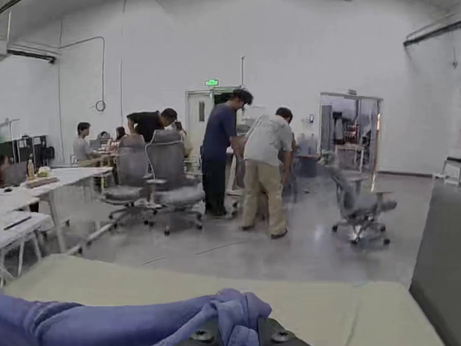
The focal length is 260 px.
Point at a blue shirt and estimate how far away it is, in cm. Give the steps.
Pixel: (223, 118)
Edge pixels: (214, 160), (227, 105)
Apparent span = √((227 − 214)² + (160 − 105)²) = 57 px
Actual span ≈ 64.8 cm
Distance from the camera = focal length × actual span ÷ apparent span = 260 × 64.8 ÷ 57 = 295.6 cm
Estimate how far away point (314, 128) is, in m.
6.388
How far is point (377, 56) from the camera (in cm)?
555.4
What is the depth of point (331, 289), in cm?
109.2
